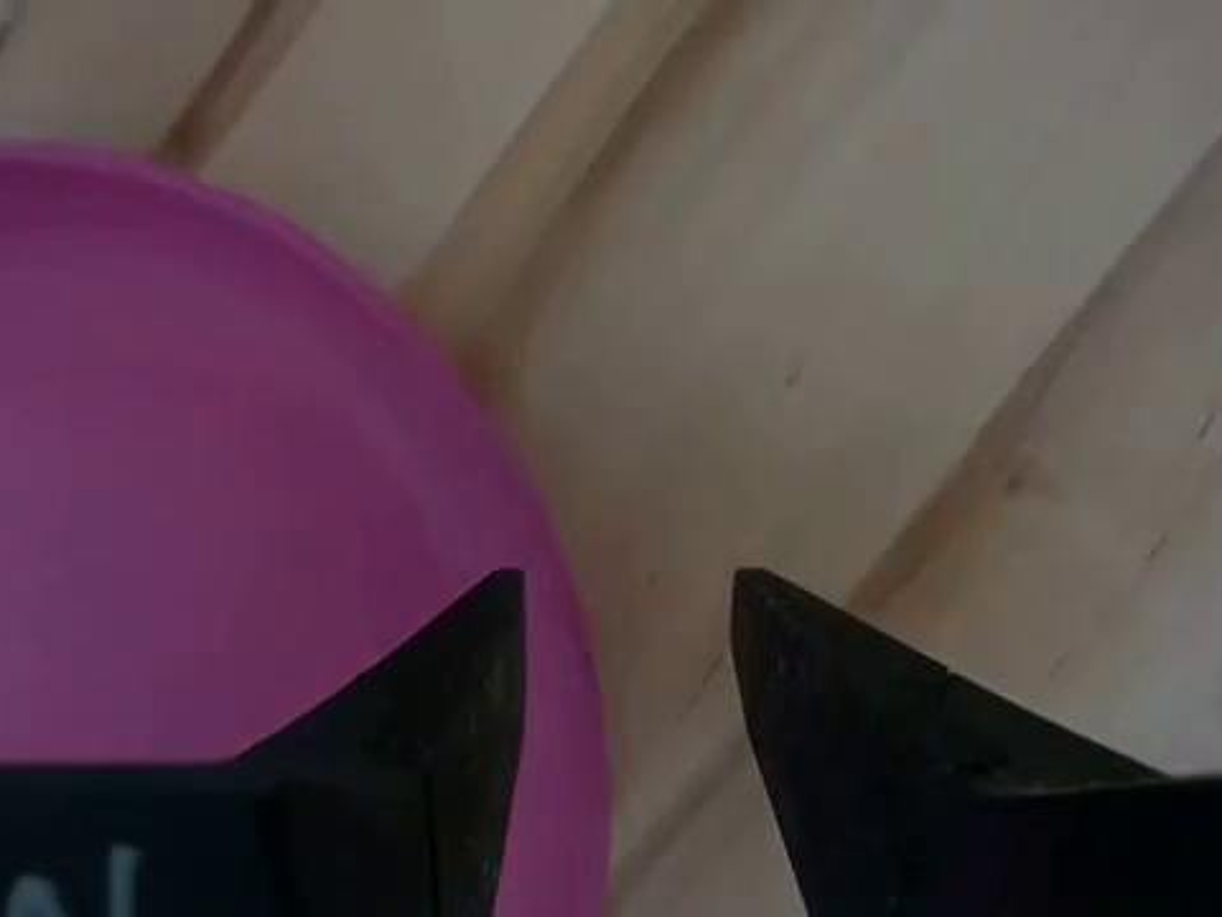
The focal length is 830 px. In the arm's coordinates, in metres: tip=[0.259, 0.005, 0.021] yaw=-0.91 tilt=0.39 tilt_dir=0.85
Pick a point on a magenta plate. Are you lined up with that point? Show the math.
Magenta plate: at (80, 510)
Going straight down, the gripper lands at: (640, 586)
Gap right in the image ~ -0.099 m
Gap up in the image ~ 0.013 m
Image right, in the arm's axes = (cos(yaw), sin(yaw)) = (cos(-0.91), sin(-0.91)) = (0.614, -0.790)
Image up, in the arm's axes = (-sin(yaw), cos(yaw)) = (0.790, 0.614)
Move = gap right * image right + gap up * image up = -0.099 * (0.614, -0.790) + 0.013 * (0.790, 0.614) = (-0.051, 0.086) m
Target = tip + move = (0.259, 0.005) + (-0.051, 0.086) = (0.208, 0.091) m
Distance to move = sqrt((-0.051)**2 + 0.086**2) = 0.100 m
Lined up (within 0.02 m)? 0.100 >= 0.02, so no
